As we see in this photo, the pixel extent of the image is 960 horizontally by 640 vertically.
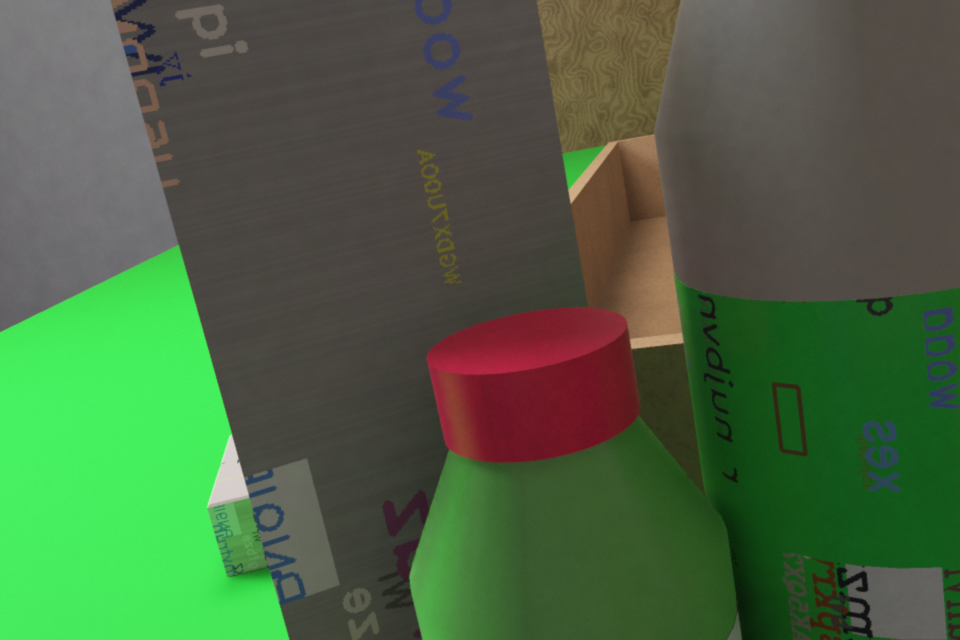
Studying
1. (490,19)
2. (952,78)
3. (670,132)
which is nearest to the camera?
(952,78)

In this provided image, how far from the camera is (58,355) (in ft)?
2.49

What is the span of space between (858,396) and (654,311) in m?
0.42

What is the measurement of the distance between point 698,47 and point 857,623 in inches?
3.33

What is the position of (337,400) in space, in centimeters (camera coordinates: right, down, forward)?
(-2.5, 1.4, 15.8)

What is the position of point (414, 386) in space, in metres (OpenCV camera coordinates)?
(-0.012, 0.012, 0.162)

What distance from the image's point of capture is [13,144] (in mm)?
3043

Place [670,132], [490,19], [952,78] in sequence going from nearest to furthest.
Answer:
[952,78], [670,132], [490,19]

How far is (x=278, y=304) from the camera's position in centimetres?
15.2

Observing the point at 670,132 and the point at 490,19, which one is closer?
the point at 670,132

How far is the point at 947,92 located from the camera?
109mm

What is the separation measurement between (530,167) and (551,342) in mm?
43

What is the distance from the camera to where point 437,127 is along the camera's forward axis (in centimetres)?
15.5

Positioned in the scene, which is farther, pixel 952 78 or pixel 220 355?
pixel 220 355

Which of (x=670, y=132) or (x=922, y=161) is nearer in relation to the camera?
(x=922, y=161)

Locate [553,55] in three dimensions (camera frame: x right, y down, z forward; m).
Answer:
(0.124, -0.446, 1.553)

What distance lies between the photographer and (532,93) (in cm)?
16.0

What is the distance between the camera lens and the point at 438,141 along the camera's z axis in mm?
156

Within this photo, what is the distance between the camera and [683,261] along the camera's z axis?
0.14 m

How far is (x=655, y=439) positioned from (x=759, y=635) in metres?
0.04

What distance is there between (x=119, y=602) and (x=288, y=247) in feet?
0.74

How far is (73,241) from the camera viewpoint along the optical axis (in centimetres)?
310.2

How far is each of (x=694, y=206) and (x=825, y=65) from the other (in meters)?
0.03
